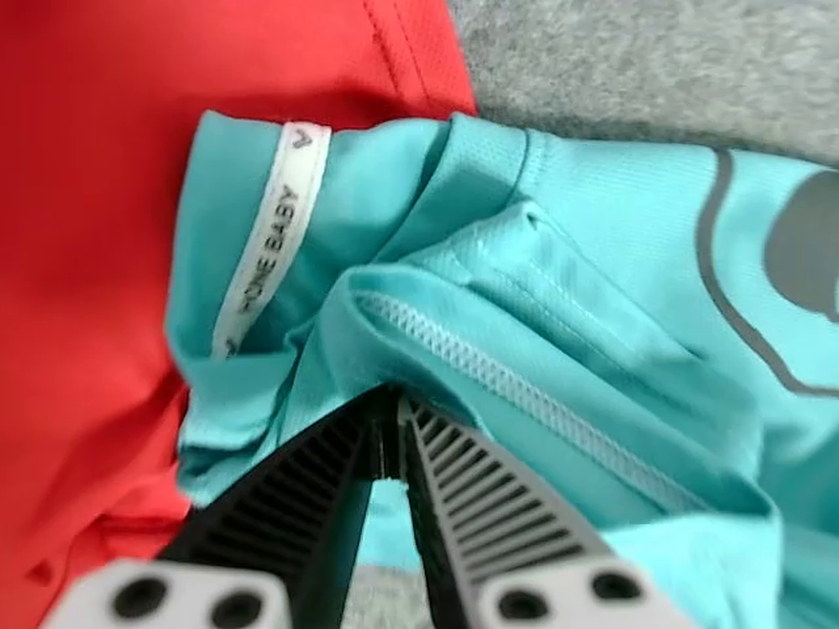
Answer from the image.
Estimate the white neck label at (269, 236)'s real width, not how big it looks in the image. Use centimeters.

approximately 1.1cm

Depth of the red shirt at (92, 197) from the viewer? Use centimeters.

approximately 13.4cm

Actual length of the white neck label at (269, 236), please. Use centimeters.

approximately 5.6cm

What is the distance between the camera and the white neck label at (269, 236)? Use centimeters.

approximately 13.5cm

